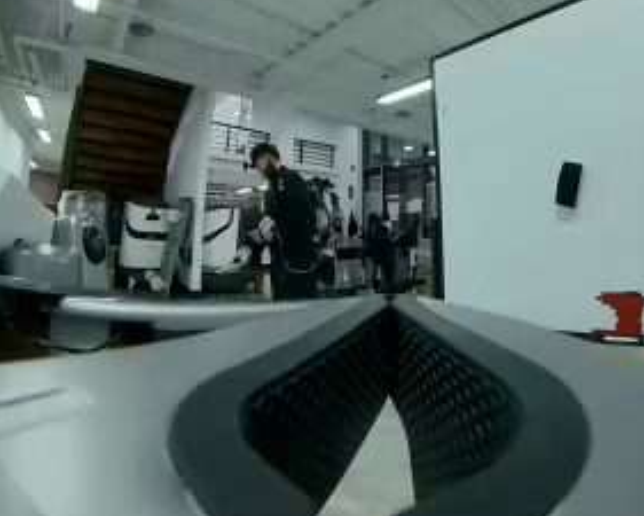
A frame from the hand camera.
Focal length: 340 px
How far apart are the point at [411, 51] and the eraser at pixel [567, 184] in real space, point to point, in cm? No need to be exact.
261
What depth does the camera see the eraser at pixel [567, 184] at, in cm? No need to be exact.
64
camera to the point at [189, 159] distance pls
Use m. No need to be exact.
3.62
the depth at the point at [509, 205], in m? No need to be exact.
0.79
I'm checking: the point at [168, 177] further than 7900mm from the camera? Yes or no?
No
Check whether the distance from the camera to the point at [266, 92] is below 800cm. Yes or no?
Yes
